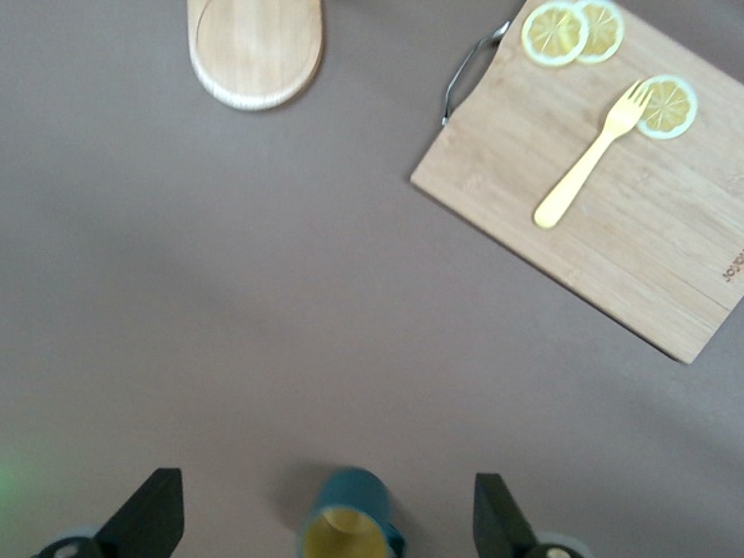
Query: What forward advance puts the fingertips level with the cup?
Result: About 0.340 meters, forward only.
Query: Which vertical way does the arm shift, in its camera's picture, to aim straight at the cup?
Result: Go down.
